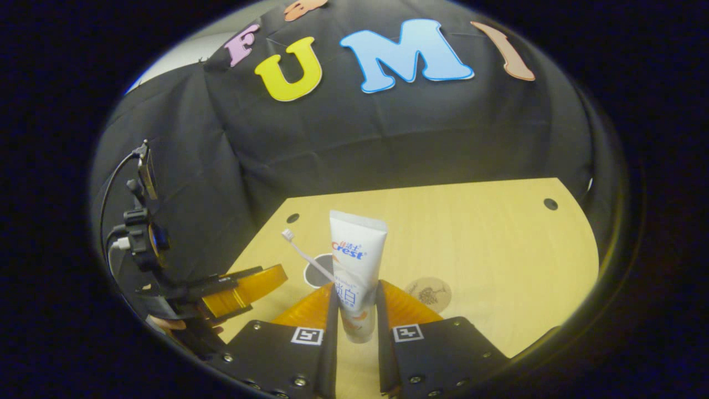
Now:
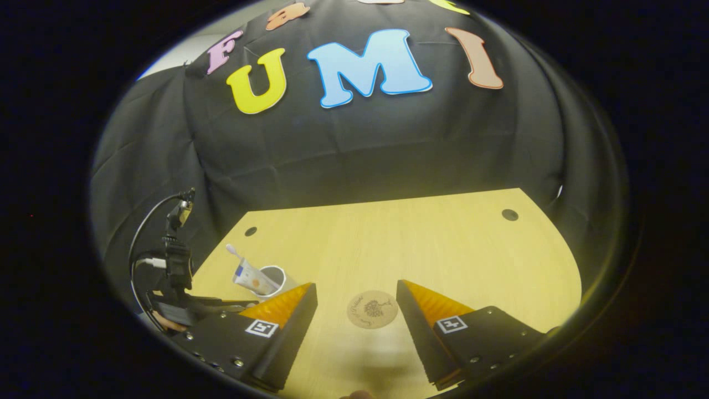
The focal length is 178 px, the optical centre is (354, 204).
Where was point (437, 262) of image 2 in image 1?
[486, 250]
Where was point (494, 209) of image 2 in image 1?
[536, 197]
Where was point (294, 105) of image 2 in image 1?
[332, 91]
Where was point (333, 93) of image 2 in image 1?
[373, 79]
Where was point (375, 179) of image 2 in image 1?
[421, 164]
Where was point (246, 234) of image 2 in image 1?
[288, 221]
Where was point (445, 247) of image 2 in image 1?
[493, 235]
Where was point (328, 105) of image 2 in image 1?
[369, 90]
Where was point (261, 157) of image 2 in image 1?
[300, 143]
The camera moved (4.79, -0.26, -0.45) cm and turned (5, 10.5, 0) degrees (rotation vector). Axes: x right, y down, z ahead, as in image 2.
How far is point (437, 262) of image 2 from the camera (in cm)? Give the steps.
Match in image 1: (486, 250)
Lens distortion: too large to triangulate
Estimated depth: about 32.5 cm
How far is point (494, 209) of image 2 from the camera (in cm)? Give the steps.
Match in image 1: (536, 197)
Lens distortion: too large to triangulate
Estimated depth: about 40.4 cm
